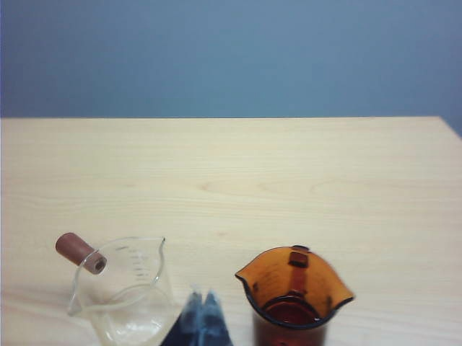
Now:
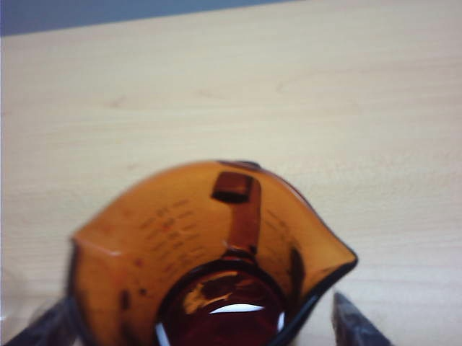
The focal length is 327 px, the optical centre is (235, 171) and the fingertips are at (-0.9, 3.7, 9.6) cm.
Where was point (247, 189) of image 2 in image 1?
[305, 261]
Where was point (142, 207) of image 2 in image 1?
[261, 264]
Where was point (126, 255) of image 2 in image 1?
[254, 284]
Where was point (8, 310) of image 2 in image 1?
[164, 313]
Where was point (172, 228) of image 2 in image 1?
[269, 276]
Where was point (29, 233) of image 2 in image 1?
[168, 269]
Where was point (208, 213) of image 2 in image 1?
[284, 271]
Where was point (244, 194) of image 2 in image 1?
[304, 264]
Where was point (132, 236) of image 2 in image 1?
[256, 277]
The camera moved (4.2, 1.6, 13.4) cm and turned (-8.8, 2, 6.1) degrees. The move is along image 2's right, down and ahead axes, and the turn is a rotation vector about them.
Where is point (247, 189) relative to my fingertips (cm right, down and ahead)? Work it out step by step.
In image 1: (305, 261)
Lens distortion: small
Corrected for the turn = (305, 261) rotated by (8.8, -2, -6.1) degrees = (298, 201)
Shift in x = 298 - 247 = 51 px
Pixels from centre = 298 - 235 = 63 px
Depth = (focal length · move right - pixels from centre · move ahead) / shift = (327 · 4.2 - 63 · 13.4) / 51 = (1373.4 - 844.2) / 51 = 529.2 / 51 = 10.4 cm
Right of the camera = (x - centre x) · depth / focal length = (247 - 235) · 10.4 / 327 = 0.4 cm
Down from the camera = (y - centre y) · depth / focal length = (189 - 171) · 10.4 / 327 = 0.6 cm
Offset = (right, down, depth) - fingertips = (0.4, 0.6, 10.4) - (-0.9, 3.7, 9.6) = (1.3, -3.1, 0.8) cm
Is that point where the fingertips would close? no
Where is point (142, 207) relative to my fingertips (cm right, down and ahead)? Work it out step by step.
In image 1: (261, 264)
Lens distortion: small
Corrected for the turn = (261, 264) rotated by (8.8, -2, -6.1) degrees = (256, 209)
Shift in x = 256 - 142 = 114 px
Pixels from centre = 256 - 235 = 21 px
Depth = (focal length · move right - pixels from centre · move ahead) / shift = (327 · 4.2 - 21 · 13.4) / 114 = (1373.4 - 281.4) / 114 = 1092 / 114 = 9.6 cm
Right of the camera = (x - centre x) · depth / focal length = (142 - 235) · 9.6 / 327 = -2.7 cm
Down from the camera = (y - centre y) · depth / focal length = (207 - 171) · 9.6 / 327 = 1.1 cm
Offset = (right, down, depth) - fingertips = (-2.7, 1.1, 9.6) - (-0.9, 3.7, 9.6) = (-1.8, -2.6, 0.0) cm
Is that point where the fingertips would close? no
